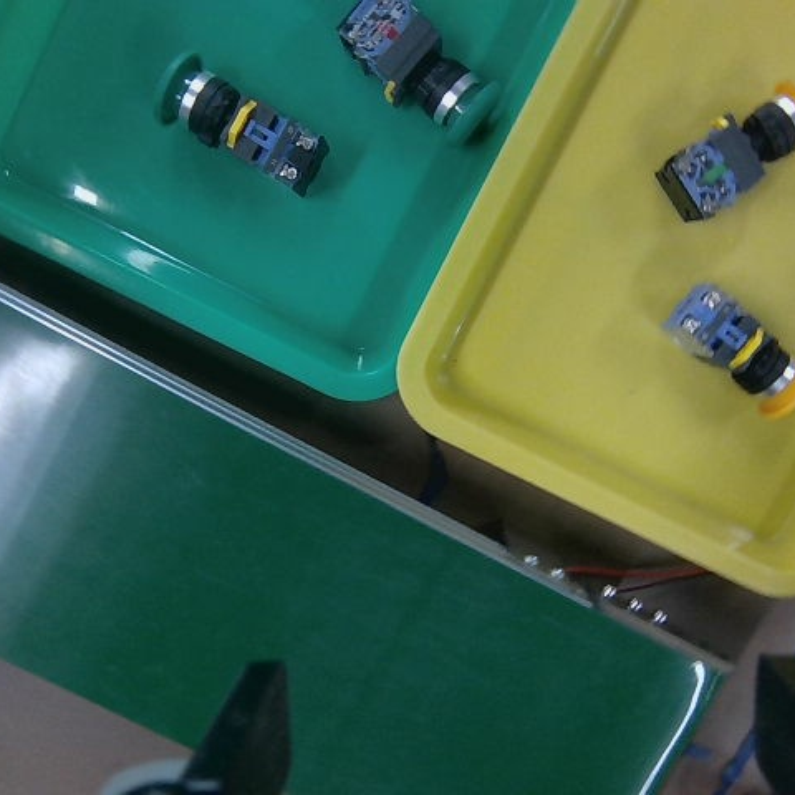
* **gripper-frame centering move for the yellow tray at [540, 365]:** Right 3 cm / up 5 cm.
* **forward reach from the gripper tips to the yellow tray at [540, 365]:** 26 cm.
